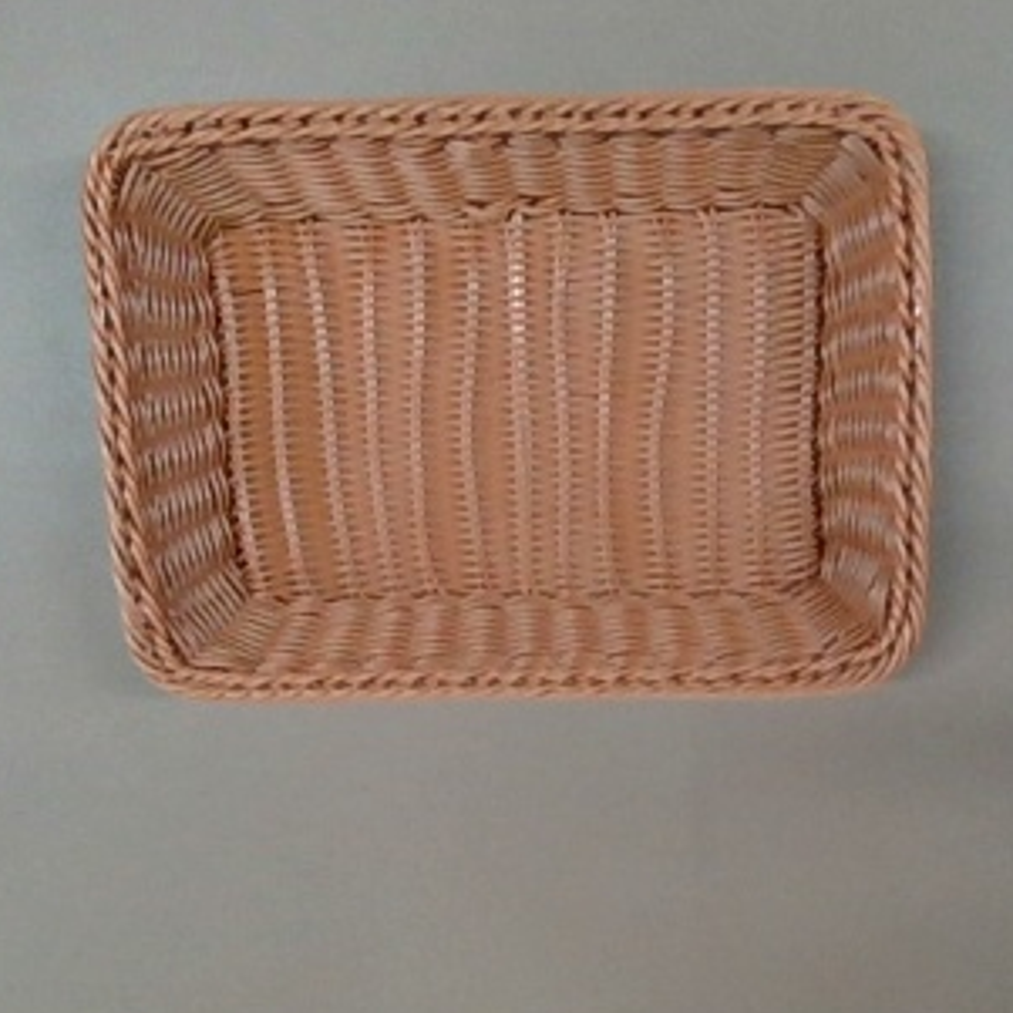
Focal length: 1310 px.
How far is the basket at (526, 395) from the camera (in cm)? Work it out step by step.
Physical span ~ 34.3 cm
Opposite edges: (100, 397), (928, 390)
Span in pixels = sqrt((928 - 100)**2 + (397 - 390)**2) = 828 px
Distance = focal length * physical span / span in pixels = 1310 * 34.3 / 828 = 54.3 cm
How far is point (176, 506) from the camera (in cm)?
57.7
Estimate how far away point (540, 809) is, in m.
0.631
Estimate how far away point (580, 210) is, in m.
0.578
